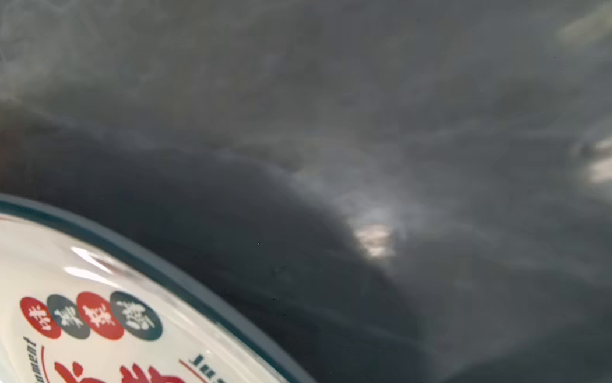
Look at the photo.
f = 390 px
Seen from the camera, the spot at (225, 65) lies at a depth of 8 centimetres.
Taking depth into account, the spot at (225, 65) and the spot at (284, 240) are 4 centimetres apart.
Relative to the camera, the spot at (193, 207) sits at a depth of 9 centimetres.
The real-world distance between the spot at (193, 207) and the spot at (322, 4) is approximately 5 centimetres.
From the viewpoint of this photo, the spot at (405, 251) is 8 centimetres away.
The distance from the camera to the spot at (438, 44) is 7 centimetres.
